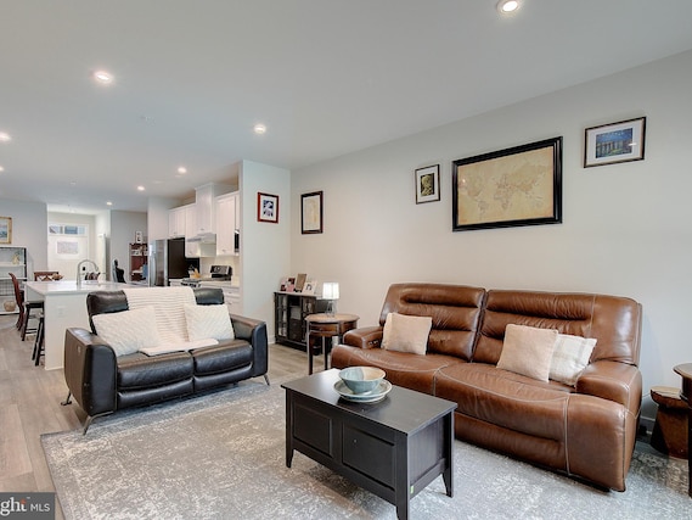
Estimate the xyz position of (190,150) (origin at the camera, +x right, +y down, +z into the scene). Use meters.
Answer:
(-1.94, -1.37, 4.60)

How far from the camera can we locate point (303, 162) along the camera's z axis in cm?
519

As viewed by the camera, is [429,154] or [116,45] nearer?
[116,45]

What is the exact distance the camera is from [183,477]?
6.83 feet

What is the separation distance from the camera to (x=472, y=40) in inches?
89.1

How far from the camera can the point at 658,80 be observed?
246cm

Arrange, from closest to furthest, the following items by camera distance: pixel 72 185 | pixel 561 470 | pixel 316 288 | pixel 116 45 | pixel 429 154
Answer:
pixel 561 470 < pixel 116 45 < pixel 429 154 < pixel 316 288 < pixel 72 185

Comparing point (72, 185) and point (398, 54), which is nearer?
point (398, 54)

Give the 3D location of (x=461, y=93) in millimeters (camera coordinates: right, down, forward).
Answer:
(979, -1402, 2990)

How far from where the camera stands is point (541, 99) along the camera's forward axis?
9.91 ft

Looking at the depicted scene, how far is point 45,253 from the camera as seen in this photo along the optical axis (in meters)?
9.05

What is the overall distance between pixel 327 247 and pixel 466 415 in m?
3.12

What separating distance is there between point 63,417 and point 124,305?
0.95 m

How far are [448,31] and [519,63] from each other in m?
0.72

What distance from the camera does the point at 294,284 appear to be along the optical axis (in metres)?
5.31

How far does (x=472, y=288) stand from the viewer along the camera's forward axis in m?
3.26

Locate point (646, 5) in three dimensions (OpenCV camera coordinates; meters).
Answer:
(1.67, -1.41, 1.93)

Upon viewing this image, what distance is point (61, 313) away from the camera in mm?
4294

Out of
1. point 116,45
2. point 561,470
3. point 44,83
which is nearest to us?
point 561,470

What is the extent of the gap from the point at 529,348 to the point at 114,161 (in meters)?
5.60

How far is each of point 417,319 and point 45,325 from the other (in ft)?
13.5

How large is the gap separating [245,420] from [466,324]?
6.50ft

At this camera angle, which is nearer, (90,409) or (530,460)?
(530,460)
